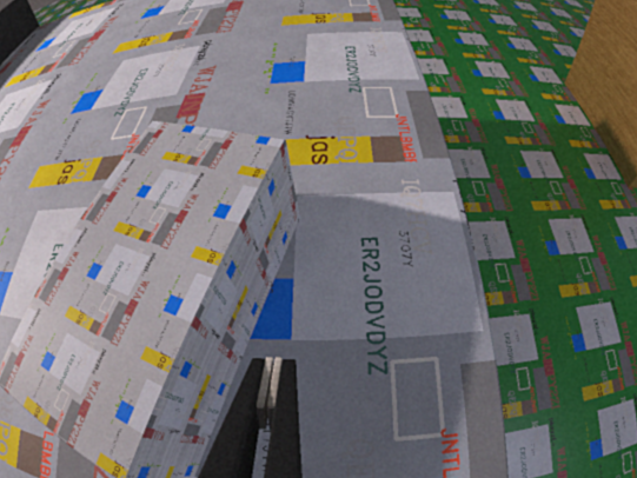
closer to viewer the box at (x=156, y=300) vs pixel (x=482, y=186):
box at (x=156, y=300)
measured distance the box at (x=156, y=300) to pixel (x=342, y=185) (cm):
20.7
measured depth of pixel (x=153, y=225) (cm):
21.4
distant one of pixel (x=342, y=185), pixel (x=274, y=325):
pixel (x=342, y=185)
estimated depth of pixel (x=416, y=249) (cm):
30.1
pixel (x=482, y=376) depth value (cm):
24.2
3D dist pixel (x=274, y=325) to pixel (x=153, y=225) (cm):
11.7
